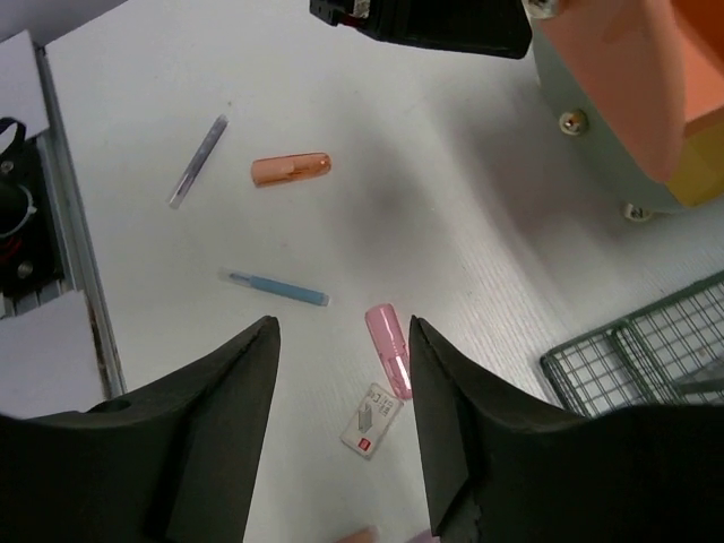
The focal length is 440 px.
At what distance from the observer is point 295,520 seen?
374 millimetres

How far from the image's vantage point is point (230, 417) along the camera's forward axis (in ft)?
0.32

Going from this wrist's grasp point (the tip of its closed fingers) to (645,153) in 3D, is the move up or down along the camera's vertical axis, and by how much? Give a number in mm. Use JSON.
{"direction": "up", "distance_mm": 80}

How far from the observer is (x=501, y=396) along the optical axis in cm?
8.3

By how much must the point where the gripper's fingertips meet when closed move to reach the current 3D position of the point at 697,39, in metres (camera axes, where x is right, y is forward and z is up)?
(0.191, 0.093, 0.148)

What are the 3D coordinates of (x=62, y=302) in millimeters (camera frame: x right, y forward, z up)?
(-327, 479, -27)

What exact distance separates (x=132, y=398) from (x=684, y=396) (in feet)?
1.32

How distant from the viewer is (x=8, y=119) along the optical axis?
1.852ft

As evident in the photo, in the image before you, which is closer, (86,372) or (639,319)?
(639,319)

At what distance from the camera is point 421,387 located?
124mm

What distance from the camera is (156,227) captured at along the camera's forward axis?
48.9cm

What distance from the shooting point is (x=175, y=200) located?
491mm

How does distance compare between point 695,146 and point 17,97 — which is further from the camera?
point 17,97

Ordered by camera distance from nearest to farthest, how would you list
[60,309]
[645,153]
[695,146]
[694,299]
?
1. [645,153]
2. [695,146]
3. [694,299]
4. [60,309]

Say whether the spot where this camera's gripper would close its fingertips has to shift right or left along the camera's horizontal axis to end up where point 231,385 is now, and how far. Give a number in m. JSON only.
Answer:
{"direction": "left", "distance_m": 0.022}

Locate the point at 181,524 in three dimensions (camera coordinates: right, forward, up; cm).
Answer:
(-3.1, 7.5, -4.2)

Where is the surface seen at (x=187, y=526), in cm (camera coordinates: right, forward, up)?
(-3.1, 7.7, -4.4)

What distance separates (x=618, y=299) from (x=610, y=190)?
10.3 centimetres

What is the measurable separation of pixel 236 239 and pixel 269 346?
0.35 m

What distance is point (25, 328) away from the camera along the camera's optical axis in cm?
47.8

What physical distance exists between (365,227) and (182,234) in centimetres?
20.3

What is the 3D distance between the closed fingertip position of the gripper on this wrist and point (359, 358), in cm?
26.1

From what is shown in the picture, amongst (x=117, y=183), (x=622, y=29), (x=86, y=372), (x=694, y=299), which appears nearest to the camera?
(x=622, y=29)

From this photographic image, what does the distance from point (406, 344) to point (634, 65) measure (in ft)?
0.87

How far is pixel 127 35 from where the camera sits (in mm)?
589

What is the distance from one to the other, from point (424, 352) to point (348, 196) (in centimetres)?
35.1

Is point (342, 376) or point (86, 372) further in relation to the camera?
point (86, 372)
